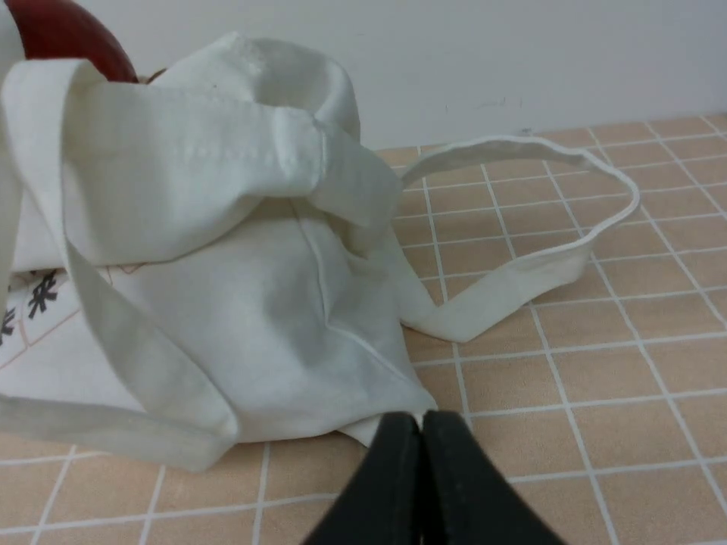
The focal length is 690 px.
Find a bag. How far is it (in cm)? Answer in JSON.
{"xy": [186, 195], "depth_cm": 23.8}
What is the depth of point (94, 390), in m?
0.246
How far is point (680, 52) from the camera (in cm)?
56.4
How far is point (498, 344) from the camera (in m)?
0.377
